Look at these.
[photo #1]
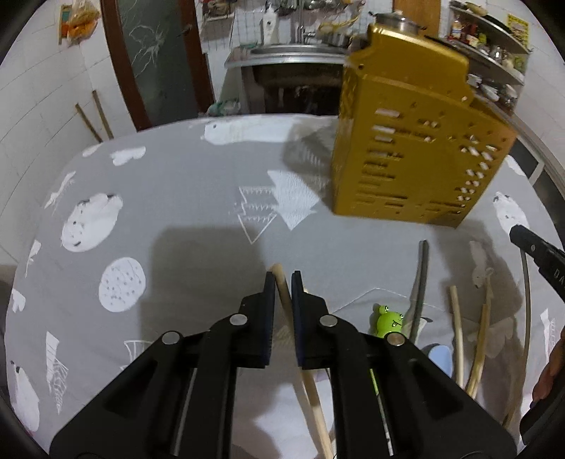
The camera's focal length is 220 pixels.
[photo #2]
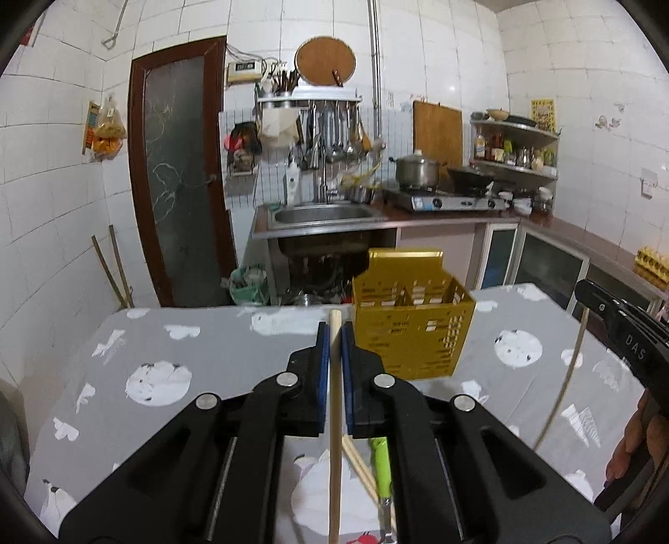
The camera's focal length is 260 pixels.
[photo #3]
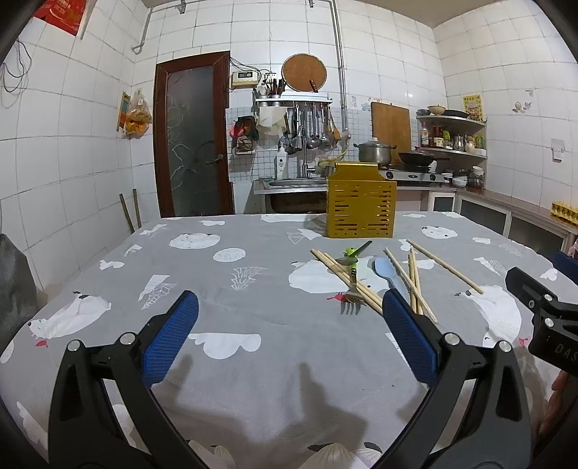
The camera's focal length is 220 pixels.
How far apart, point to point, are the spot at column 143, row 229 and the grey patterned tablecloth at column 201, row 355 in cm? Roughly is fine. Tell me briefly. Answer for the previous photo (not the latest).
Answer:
My estimate is 146cm.
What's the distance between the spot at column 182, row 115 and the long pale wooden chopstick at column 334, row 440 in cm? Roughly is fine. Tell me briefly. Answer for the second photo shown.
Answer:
Around 168cm, point to point.
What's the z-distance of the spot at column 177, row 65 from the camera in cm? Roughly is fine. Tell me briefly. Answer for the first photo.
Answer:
The depth is 98cm.
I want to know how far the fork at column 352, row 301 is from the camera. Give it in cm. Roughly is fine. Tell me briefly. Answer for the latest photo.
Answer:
27cm.
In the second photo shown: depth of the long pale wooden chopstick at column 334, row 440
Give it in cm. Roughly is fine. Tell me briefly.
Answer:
10cm, roughly.
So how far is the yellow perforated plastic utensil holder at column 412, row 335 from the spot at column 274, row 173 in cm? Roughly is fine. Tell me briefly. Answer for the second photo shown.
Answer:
They're about 136cm apart.
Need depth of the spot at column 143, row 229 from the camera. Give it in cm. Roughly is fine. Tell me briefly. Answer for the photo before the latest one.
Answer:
Roughly 133cm.
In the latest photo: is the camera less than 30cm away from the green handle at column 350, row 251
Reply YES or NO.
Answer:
NO
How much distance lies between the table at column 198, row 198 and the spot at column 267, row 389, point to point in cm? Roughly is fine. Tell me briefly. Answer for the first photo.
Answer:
Around 18cm.
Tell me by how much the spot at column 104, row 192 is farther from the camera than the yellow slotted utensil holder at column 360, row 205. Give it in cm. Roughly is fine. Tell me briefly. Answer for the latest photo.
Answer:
The spot at column 104, row 192 is 69cm farther back.
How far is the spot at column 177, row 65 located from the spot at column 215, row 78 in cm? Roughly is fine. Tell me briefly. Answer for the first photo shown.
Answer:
approx 29cm
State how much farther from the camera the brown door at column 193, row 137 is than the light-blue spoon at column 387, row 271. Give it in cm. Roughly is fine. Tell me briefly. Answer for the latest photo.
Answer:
The brown door at column 193, row 137 is 122cm farther back.
